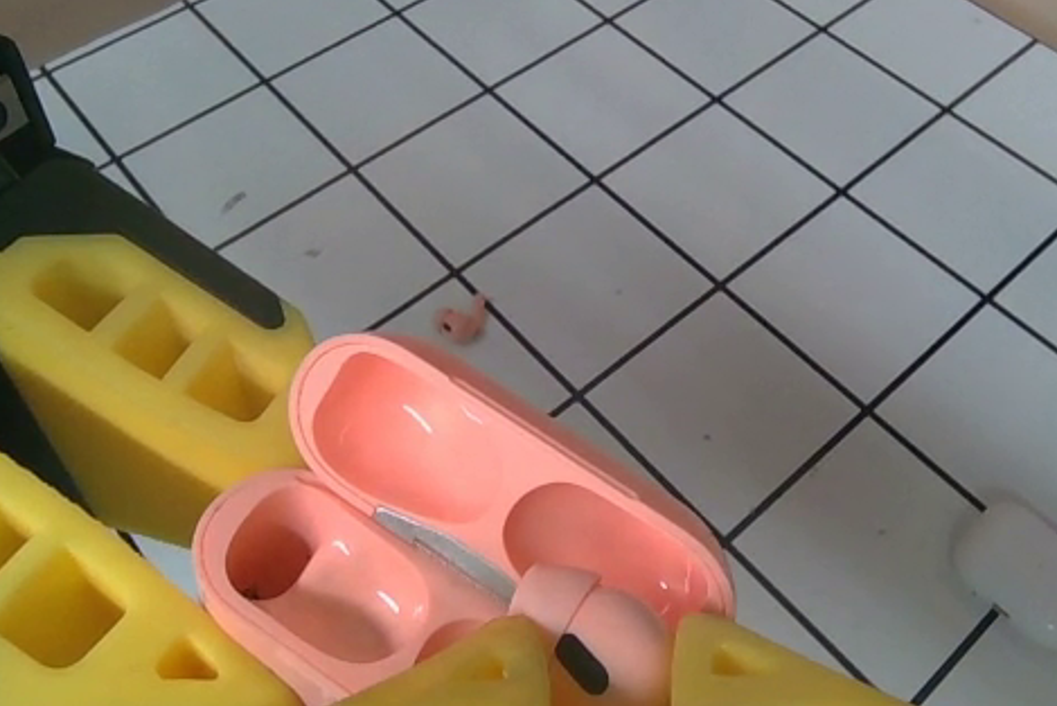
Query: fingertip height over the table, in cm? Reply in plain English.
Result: The drop is 28.6 cm.
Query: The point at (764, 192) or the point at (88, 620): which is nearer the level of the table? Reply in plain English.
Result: It's the point at (764, 192).
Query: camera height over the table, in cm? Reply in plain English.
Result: The camera is at 38.3 cm.
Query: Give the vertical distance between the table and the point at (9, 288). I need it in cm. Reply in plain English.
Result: Its height is 29.3 cm.
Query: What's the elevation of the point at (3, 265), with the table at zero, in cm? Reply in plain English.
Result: It's 29.2 cm up.
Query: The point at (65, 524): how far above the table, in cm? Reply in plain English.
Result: Its height is 28.7 cm.
